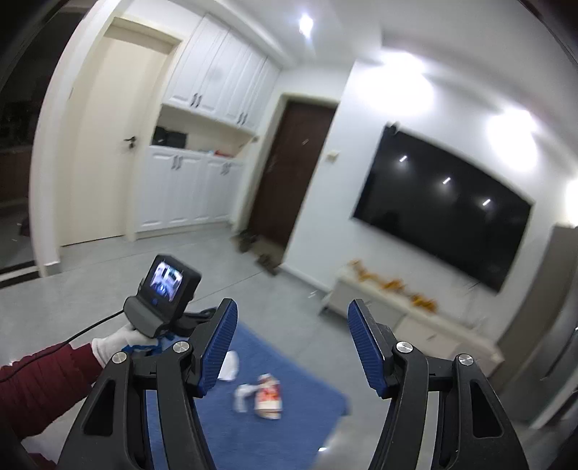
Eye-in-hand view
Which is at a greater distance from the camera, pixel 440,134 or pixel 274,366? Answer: Pixel 440,134.
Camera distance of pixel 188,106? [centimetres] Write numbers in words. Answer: One hundred sixty-six centimetres.
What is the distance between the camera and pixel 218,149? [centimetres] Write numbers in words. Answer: Two hundred fifty-four centimetres.
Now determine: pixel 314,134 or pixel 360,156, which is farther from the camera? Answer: Pixel 314,134.
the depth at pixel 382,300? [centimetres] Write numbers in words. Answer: One hundred fifty-nine centimetres.
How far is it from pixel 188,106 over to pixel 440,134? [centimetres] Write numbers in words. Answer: Two hundred twenty-nine centimetres.
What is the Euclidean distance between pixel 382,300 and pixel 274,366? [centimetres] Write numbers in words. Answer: One hundred twenty-one centimetres.
